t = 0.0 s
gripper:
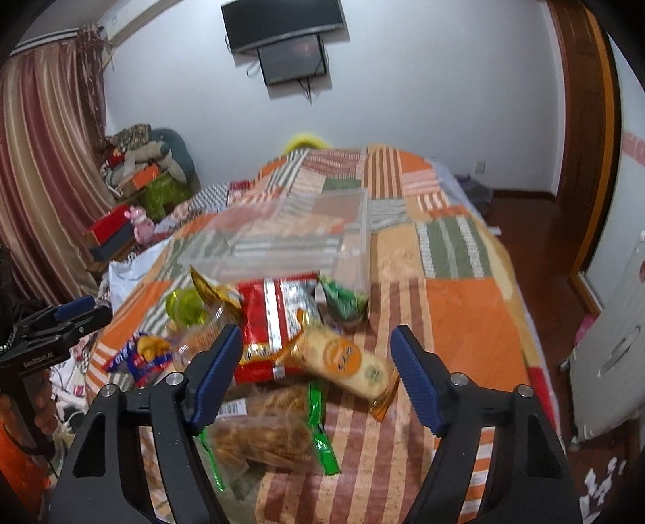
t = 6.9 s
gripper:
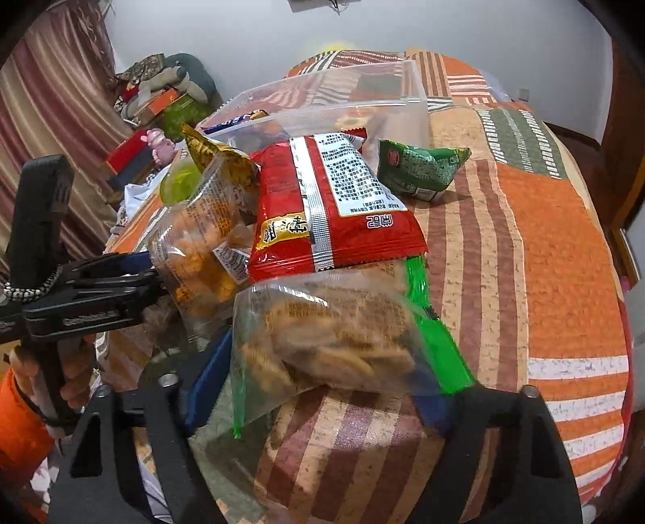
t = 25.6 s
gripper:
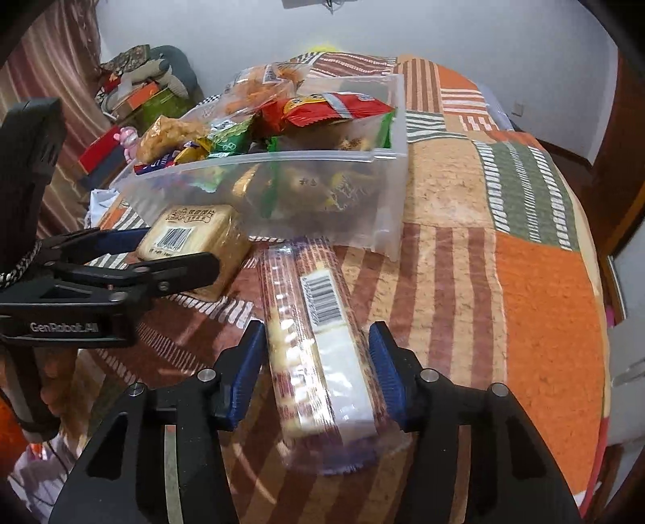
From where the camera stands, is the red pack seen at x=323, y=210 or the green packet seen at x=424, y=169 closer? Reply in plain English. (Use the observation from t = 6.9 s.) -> I'd say the red pack.
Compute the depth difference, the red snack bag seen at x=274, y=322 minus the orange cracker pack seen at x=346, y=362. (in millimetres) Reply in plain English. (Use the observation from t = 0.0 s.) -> Roughly 34mm.
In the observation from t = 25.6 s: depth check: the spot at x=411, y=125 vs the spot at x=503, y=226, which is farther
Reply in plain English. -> It would be the spot at x=411, y=125.
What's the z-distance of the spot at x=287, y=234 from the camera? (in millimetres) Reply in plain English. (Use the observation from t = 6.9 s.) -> I'd say 105mm.
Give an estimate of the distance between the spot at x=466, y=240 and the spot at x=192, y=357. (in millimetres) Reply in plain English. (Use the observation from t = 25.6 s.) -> Around 189mm.
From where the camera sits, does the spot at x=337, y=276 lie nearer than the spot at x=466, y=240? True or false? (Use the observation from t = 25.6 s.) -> True.
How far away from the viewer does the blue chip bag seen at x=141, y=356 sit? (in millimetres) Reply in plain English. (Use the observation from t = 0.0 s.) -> Maybe 200mm.
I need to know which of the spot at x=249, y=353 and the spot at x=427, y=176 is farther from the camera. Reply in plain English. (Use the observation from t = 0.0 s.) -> My answer is the spot at x=427, y=176.
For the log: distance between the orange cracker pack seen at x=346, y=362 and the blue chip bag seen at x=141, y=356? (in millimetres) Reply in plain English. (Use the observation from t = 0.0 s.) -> Around 206mm.
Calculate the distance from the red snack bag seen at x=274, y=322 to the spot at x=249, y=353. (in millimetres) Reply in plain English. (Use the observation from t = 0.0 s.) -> About 35mm, straight-line.
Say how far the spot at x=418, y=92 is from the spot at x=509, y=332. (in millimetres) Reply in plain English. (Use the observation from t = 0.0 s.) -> Straight line: 1613mm.
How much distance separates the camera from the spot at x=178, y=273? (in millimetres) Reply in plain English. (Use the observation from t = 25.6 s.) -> It's 108mm away.
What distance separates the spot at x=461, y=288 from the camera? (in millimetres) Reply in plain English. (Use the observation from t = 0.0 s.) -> Estimated at 265mm.
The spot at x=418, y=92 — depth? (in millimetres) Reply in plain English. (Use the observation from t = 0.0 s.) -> Looks like 1197mm.
